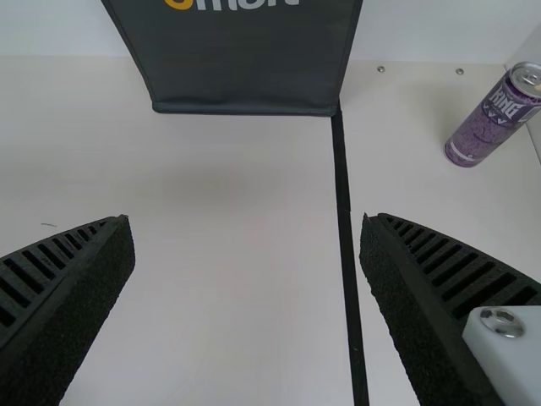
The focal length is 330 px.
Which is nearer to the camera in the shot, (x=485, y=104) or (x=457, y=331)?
(x=457, y=331)

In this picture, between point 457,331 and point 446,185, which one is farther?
point 446,185

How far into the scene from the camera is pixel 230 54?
437mm

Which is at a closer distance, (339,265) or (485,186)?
(339,265)

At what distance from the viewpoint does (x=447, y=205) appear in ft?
1.562

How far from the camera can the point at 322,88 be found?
0.496m

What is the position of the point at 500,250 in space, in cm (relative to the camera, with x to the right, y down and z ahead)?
(31.4, 6.6, 44.9)

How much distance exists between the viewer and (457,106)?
551 mm

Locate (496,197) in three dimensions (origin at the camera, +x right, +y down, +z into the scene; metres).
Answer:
(0.331, -0.008, 0.482)

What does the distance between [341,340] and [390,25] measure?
0.480 m

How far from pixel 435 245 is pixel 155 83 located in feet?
1.615

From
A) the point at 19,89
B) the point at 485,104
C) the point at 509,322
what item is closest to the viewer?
the point at 509,322

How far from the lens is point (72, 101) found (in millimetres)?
546

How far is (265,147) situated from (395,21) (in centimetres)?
28.8

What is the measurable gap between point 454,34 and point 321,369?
55.0 cm

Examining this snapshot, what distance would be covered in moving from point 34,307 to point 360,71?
0.605m

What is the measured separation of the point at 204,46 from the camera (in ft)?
1.391

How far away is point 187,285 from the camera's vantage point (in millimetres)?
425

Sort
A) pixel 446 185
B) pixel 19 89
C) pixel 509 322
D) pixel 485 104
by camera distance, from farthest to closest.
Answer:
pixel 19 89
pixel 446 185
pixel 485 104
pixel 509 322

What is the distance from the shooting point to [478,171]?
500 millimetres

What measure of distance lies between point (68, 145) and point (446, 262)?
22.40 inches

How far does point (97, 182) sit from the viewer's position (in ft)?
1.591

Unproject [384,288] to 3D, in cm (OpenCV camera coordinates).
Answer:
(3.3, 2.5, 9.5)
